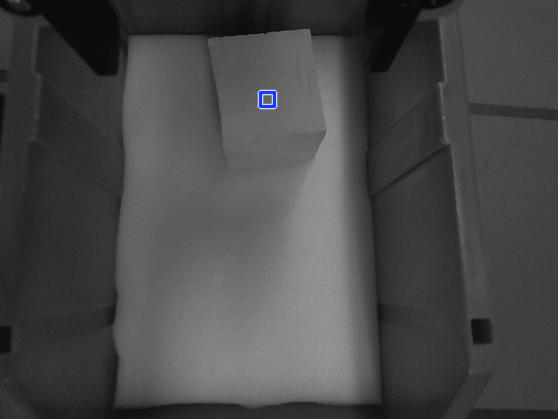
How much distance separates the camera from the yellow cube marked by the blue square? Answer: 22.4 centimetres.
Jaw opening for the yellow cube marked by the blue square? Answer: 5.7 centimetres.
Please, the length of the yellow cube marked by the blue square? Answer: 8.1 centimetres.
